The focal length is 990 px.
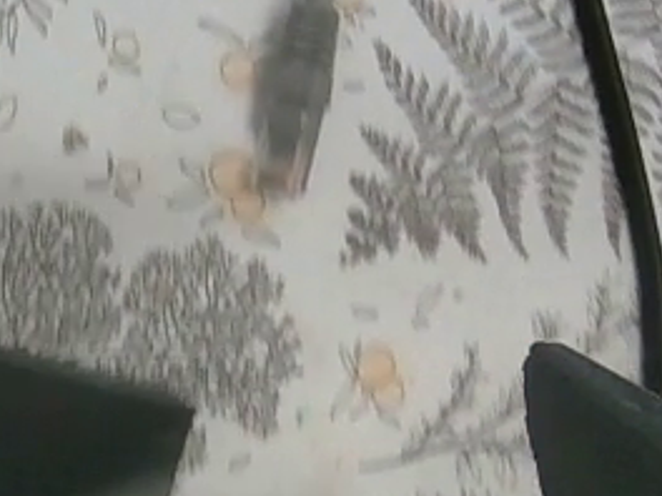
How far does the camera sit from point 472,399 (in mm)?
256

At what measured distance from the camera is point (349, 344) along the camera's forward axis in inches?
9.47

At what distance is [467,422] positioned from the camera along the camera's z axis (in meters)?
0.256

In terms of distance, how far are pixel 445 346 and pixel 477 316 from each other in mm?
12

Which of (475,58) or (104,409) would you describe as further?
(475,58)

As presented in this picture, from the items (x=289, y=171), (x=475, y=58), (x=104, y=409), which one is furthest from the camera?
(x=475, y=58)

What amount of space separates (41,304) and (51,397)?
0.096 feet

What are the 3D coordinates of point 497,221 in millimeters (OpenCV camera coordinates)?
(42, -7, 257)

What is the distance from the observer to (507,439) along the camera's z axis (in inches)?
10.29

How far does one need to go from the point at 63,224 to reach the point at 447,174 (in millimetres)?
96

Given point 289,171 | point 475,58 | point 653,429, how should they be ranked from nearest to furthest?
point 653,429, point 289,171, point 475,58

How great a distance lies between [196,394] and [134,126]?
6.3 centimetres

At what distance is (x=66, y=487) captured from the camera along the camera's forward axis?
188mm

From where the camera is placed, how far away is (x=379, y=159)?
24.1 cm

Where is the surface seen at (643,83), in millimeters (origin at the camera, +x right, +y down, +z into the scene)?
(85, -45, 274)

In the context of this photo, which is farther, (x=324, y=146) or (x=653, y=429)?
(x=324, y=146)

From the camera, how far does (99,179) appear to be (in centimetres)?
21.3

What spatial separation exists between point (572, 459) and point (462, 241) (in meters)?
0.127

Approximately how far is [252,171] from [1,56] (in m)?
0.061

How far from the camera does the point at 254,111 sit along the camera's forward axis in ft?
0.745

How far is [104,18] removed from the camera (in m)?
0.211

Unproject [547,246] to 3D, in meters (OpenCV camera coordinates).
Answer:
(0.057, 0.000, 0.264)
